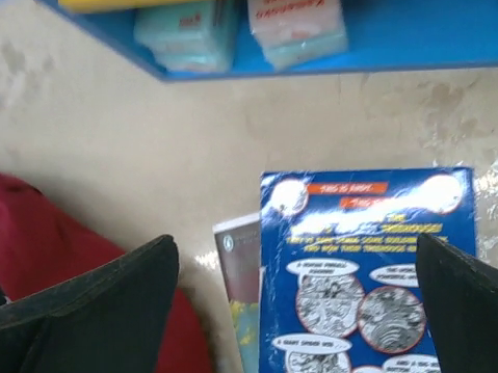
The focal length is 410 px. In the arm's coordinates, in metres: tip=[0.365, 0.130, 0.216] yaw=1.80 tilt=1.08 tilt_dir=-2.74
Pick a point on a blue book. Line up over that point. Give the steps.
Blue book: pixel (364, 302)
Going straight down, the gripper lands at: (348, 253)
Gap right in the picture ~ 0.009 m
Gap up in the picture ~ -0.029 m
Picture right, in the arm's axes = (cos(yaw), sin(yaw)) = (cos(1.80), sin(1.80)) = (-0.227, 0.974)
Picture up, in the arm's axes = (-sin(yaw), cos(yaw)) = (-0.974, -0.227)
Move = gap right * picture right + gap up * picture up = 0.009 * (-0.227, 0.974) + (-0.029) * (-0.974, -0.227) = (0.026, 0.015) m
New position = tip + move = (0.365, 0.130) + (0.026, 0.015) = (0.391, 0.145) m
Distance to move = sqrt(0.026**2 + 0.015**2) = 0.030 m
Already lined up (within 0.02 m)? 0.030 >= 0.02, so no
